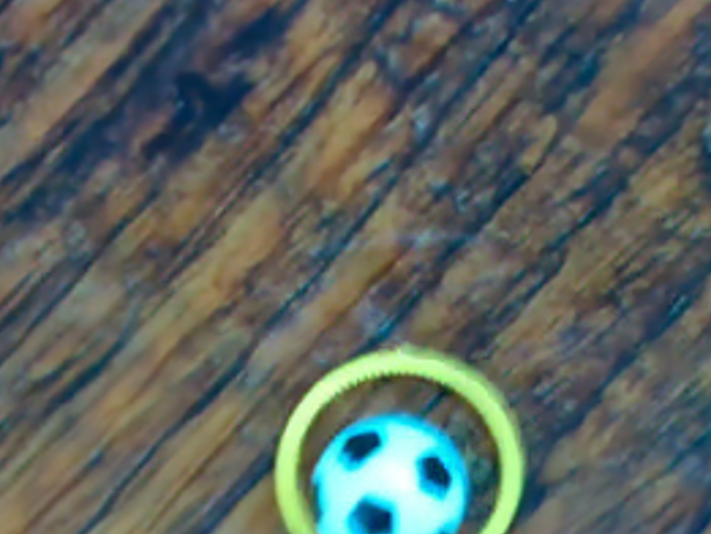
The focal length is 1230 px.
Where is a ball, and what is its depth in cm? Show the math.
Location: (390, 467)
Opposite edges: (314, 493), (467, 493)
Apparent span = 467 - 314 = 153 px
Physical span ~ 3.4 cm
Distance = focal length * physical span / apparent span = 1230 * 3.4 / 153 = 27.3 cm
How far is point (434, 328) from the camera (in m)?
0.297
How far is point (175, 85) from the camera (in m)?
0.288
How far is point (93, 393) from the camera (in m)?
0.294
